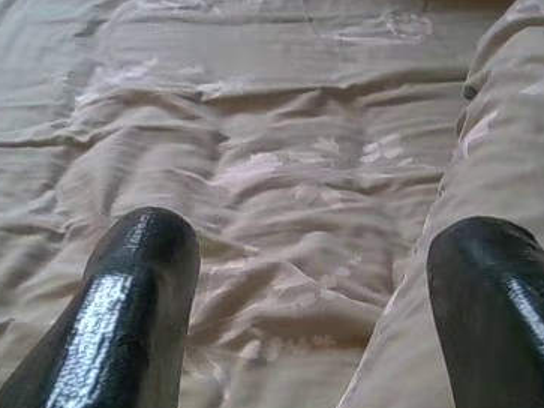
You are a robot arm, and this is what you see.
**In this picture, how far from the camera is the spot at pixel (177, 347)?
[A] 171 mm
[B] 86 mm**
B

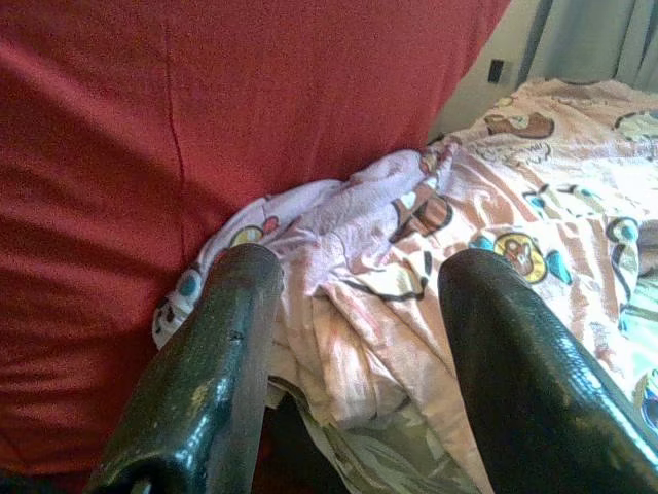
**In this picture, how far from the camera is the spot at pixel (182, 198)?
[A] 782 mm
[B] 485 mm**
B

